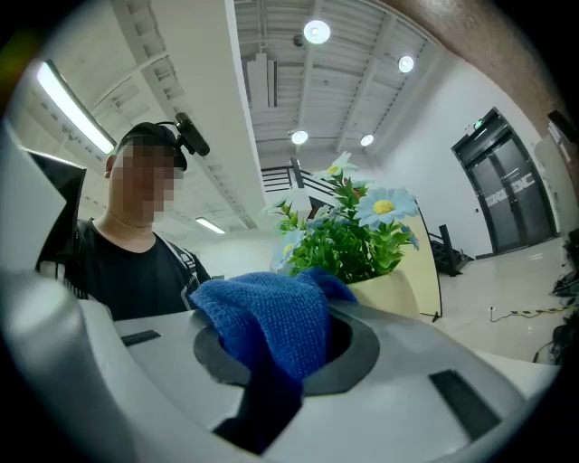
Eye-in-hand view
Of the two, the surface at x=251, y=137 and the surface at x=221, y=242, which is closest to the camera? Use a full sentence. Answer: Of the surface at x=221, y=242 and the surface at x=251, y=137, the one nearer the lens is the surface at x=251, y=137.
Depth to the surface at x=301, y=124, please. I need it in m. Use a full sentence. Answer: The camera's distance to the surface at x=301, y=124 comes out to 4.32m.
Which one's further back, the surface at x=355, y=127 or the surface at x=234, y=184? Use a full sentence. Answer: For the surface at x=355, y=127 versus the surface at x=234, y=184, the deeper object is the surface at x=355, y=127.
Estimate, in the real 3D scene, the distance from the surface at x=251, y=236 to the surface at x=301, y=124. I need it in m. Use a full sentence. Answer: Measured point to point, the surface at x=251, y=236 and the surface at x=301, y=124 are 4.48m apart.
